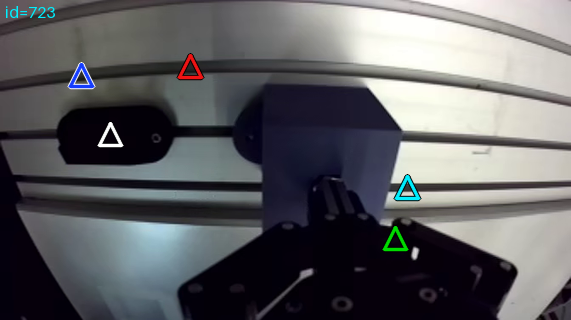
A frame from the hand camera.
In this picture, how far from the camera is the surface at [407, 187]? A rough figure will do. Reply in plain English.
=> 27 cm or so.
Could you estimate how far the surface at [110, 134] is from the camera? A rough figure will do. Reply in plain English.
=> Close to 22 cm.
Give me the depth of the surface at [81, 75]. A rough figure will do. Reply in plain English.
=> 22 cm or so.
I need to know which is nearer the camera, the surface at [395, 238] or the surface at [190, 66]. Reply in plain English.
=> the surface at [395, 238]
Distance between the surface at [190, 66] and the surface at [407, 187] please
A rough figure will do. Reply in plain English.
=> 21 cm or so.
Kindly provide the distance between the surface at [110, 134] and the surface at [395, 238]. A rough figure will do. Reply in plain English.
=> Approximately 21 cm.
